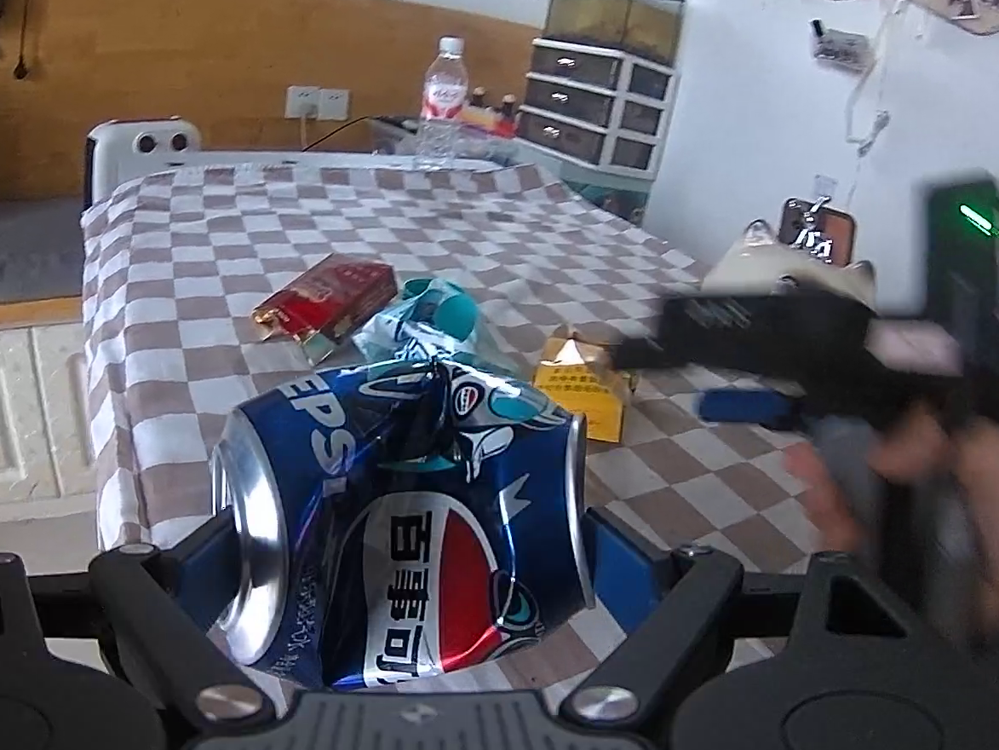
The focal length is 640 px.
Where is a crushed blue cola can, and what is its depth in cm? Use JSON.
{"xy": [406, 506], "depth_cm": 12.9}
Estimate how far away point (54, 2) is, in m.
1.11
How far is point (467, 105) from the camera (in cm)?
168.2
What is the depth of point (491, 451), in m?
0.13
